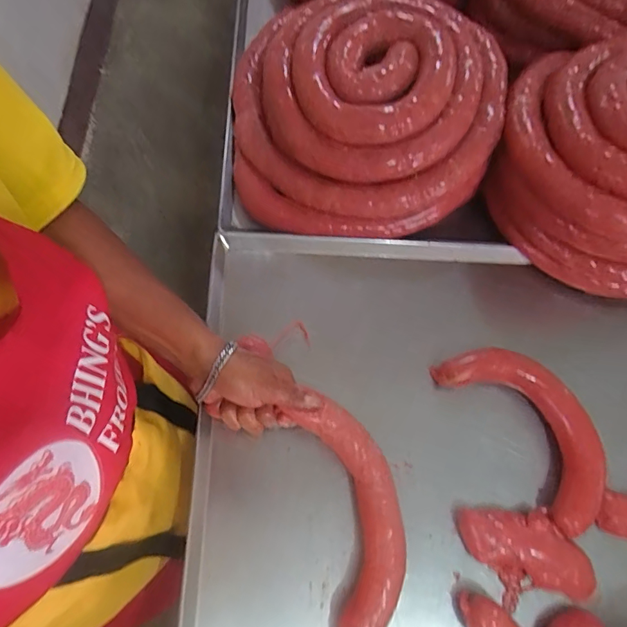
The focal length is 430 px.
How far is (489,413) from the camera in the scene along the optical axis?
19.28 inches

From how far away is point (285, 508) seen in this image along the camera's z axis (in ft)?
1.471

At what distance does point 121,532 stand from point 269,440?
0.167 metres

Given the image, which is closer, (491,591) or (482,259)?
(491,591)

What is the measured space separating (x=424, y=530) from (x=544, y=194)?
0.390 m

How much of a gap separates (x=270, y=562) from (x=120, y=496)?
168mm

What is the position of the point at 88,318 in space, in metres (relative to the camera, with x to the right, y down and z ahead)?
(-0.165, 0.003, 0.308)

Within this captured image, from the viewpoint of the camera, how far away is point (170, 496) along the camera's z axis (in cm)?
45.7

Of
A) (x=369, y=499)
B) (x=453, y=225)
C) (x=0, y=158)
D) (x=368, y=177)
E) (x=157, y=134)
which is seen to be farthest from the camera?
(x=157, y=134)

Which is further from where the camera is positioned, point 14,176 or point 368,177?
point 368,177

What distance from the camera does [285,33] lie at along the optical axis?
539 millimetres

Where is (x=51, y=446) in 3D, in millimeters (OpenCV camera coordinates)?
(-156, 79, 245)

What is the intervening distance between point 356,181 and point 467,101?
15.6 centimetres

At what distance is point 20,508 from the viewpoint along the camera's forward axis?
0.240 m

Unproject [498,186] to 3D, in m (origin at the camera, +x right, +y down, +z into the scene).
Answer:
(0.230, -0.158, 0.560)

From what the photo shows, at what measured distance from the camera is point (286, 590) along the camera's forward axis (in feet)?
1.369

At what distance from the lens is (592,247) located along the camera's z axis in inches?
19.62

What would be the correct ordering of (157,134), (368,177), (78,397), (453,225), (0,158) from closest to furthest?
1. (78,397)
2. (0,158)
3. (368,177)
4. (453,225)
5. (157,134)

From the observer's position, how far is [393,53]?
1.641 feet

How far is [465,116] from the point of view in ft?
1.696

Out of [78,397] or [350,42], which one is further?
[350,42]

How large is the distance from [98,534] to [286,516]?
0.602 feet

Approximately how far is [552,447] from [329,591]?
28.3 cm
